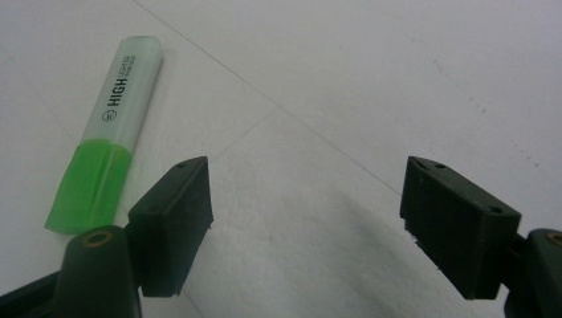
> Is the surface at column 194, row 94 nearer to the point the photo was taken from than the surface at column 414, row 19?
yes
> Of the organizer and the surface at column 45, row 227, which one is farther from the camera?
The camera can't see the organizer from here.
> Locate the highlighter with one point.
column 109, row 125
